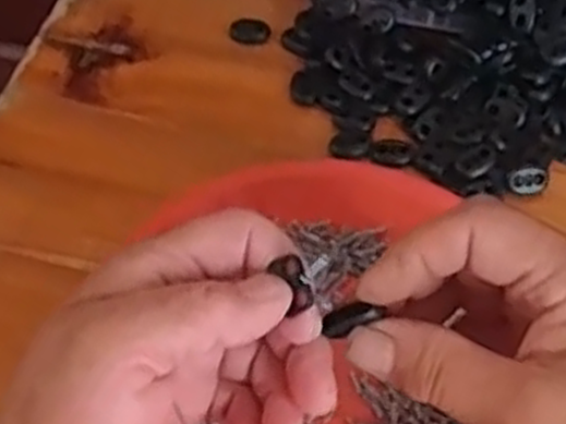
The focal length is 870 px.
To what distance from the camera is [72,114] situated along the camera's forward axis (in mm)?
453

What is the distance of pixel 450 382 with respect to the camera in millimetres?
253

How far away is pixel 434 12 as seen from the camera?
46.5 centimetres

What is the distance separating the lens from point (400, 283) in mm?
261

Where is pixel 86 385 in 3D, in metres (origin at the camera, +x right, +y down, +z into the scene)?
(-0.053, 0.047, 0.230)

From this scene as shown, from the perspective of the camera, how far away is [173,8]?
0.502 m

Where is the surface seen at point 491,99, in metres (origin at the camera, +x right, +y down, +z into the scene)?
(0.104, -0.055, 0.446)

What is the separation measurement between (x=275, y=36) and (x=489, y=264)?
26.8cm

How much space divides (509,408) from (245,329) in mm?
78

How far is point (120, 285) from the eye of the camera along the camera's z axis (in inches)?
9.93

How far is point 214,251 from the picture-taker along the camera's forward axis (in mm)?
266

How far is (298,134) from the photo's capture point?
0.447 metres

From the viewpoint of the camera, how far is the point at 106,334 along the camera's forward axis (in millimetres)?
234

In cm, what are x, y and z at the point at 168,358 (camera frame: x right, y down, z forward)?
(-3.2, 4.1, 24.1)
